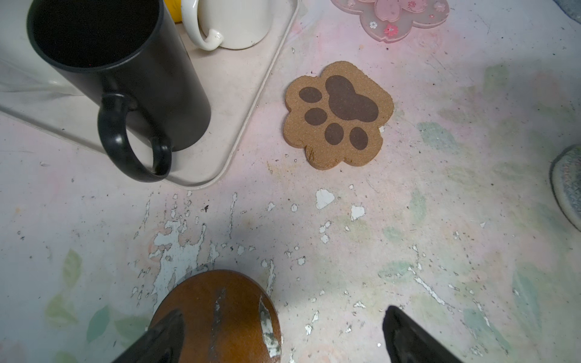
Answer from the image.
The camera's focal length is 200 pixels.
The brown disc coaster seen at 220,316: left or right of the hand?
Looks like left.
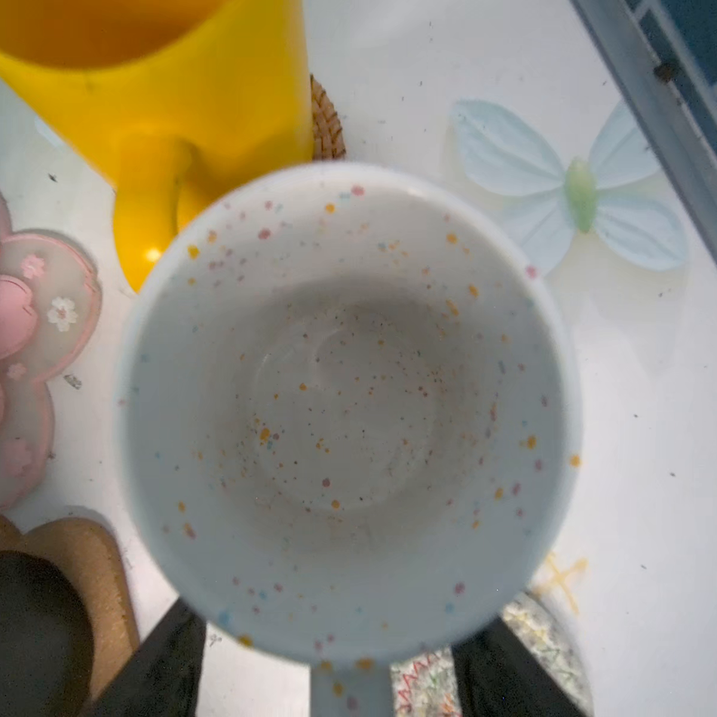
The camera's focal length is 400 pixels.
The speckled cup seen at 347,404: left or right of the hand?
Looks like right.
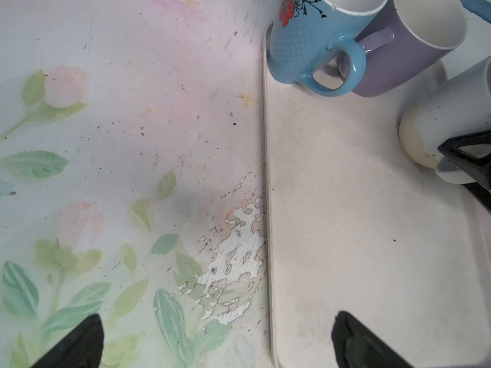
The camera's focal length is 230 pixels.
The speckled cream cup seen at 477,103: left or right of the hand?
Looks like right.
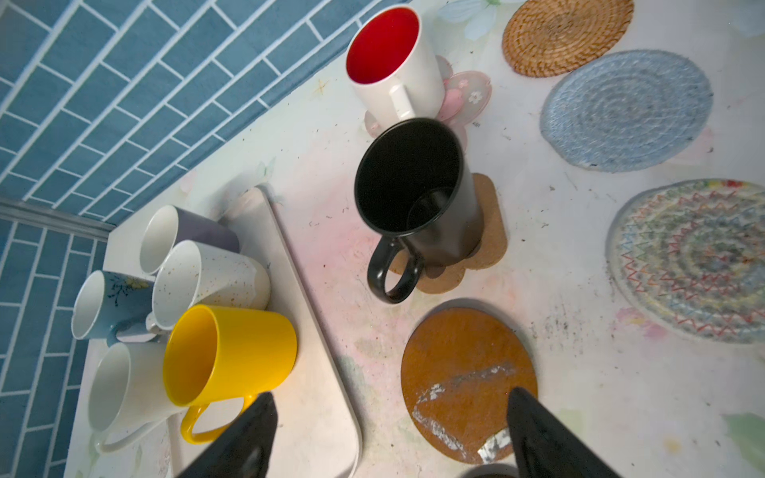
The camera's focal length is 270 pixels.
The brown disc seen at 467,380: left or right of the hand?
Looks like right.
